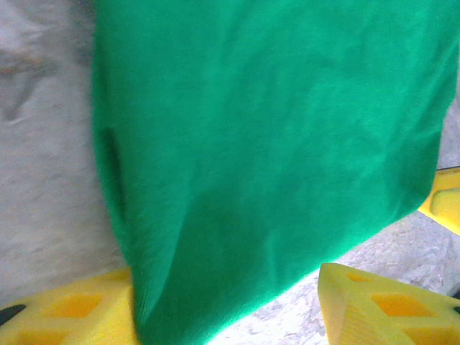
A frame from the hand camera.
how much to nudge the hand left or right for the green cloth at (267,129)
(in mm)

11 millimetres right.

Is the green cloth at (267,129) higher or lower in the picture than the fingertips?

Higher.

